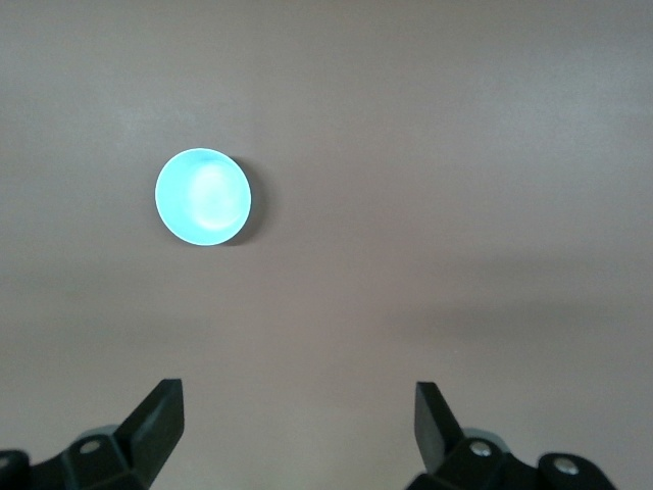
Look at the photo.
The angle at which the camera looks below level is 80 degrees.
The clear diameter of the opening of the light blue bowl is 10.8 centimeters.
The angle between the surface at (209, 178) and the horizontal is 3 degrees.
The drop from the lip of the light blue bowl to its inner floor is 3.9 centimeters.
